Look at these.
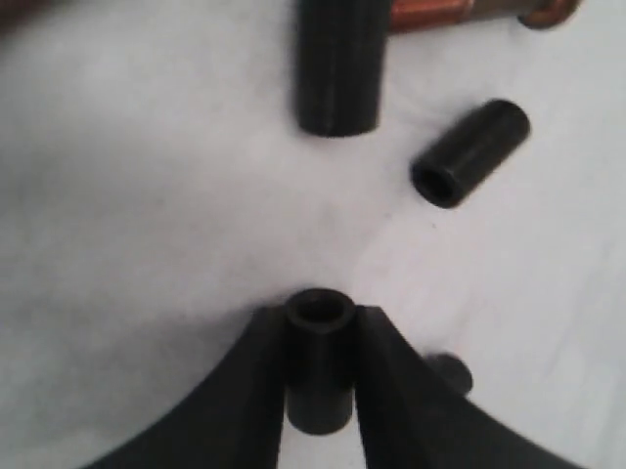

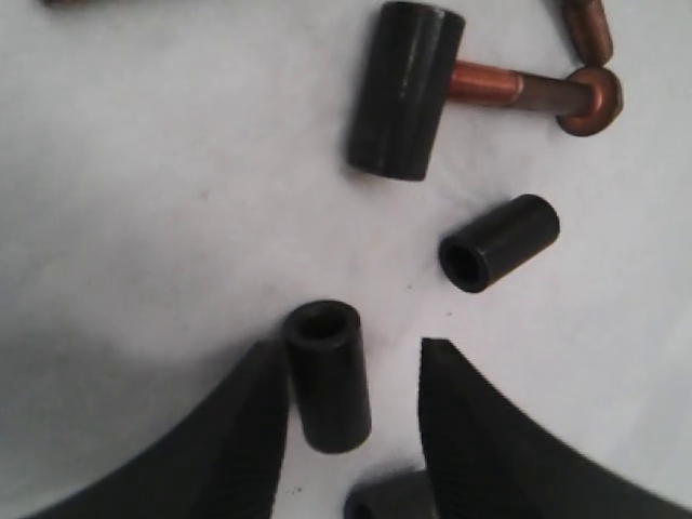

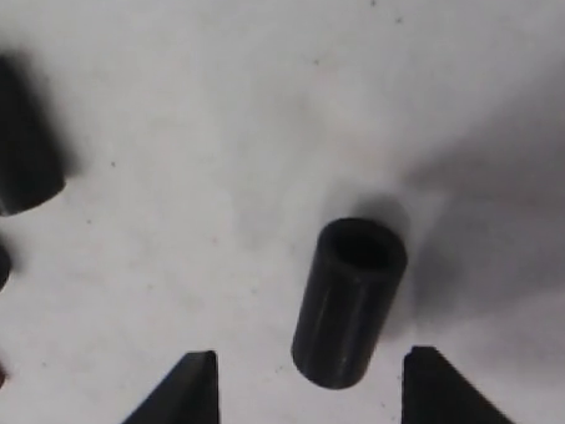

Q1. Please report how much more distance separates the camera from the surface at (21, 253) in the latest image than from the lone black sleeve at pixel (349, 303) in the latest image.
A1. roughly 6.4 centimeters

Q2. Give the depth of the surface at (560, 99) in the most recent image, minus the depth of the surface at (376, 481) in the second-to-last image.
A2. -7.4 centimeters

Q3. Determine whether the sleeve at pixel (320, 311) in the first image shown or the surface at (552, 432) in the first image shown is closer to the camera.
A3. the sleeve at pixel (320, 311) in the first image shown

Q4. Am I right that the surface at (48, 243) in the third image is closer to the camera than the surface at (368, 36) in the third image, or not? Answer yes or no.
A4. no

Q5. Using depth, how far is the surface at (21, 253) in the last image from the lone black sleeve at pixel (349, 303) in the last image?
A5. roughly 10.9 centimeters

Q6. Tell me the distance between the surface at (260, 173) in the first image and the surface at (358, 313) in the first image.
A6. roughly 3.9 centimeters

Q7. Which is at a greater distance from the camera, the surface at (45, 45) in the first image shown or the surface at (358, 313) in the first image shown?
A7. the surface at (358, 313) in the first image shown

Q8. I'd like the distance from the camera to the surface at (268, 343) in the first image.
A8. roughly 9.5 centimeters

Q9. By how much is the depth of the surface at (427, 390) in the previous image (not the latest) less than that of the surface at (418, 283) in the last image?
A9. 2.0 centimeters

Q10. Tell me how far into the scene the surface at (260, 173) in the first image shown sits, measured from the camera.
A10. roughly 11.1 centimeters

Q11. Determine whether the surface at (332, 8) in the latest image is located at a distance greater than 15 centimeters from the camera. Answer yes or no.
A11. no

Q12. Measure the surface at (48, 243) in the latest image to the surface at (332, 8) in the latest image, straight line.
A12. roughly 10.9 centimeters

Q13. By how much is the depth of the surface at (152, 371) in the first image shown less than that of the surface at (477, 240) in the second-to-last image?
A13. 3.0 centimeters

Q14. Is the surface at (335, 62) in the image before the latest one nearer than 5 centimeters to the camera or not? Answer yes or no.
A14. no

